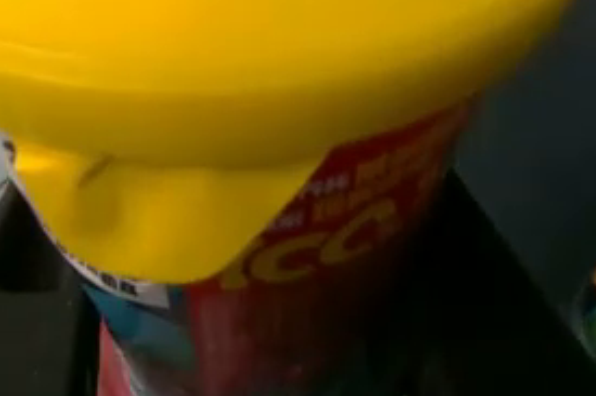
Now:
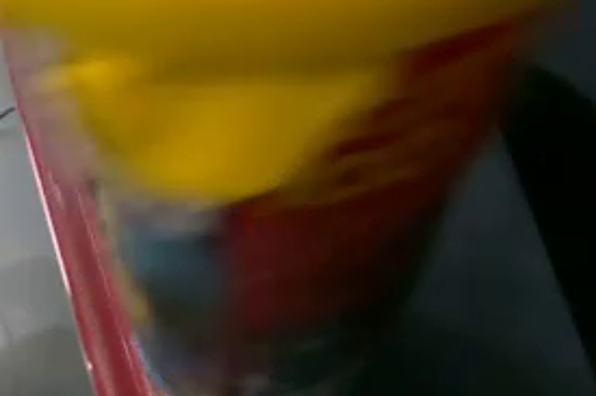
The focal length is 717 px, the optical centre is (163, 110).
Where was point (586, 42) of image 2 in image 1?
[578, 133]
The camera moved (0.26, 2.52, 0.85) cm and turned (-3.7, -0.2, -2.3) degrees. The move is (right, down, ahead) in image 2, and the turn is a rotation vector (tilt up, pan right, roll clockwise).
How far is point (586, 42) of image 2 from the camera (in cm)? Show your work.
Match in image 1: (578, 133)
Lens distortion: small
Corrected for the turn = (578, 133) rotated by (3.7, 0.2, 2.3) degrees = (581, 103)
Disparity in y = 103 - 42 = 61 px
Pixels from centre = 103 - 110 = -7 px
Depth = (focal length × move down - pixels from centre × move ahead) / disparity = (717 × 2.52 - (-7) × 0.85) / 61 = (1806.84 - (-5.95)) / 61 = 1812.79 / 61 = 29.7 cm
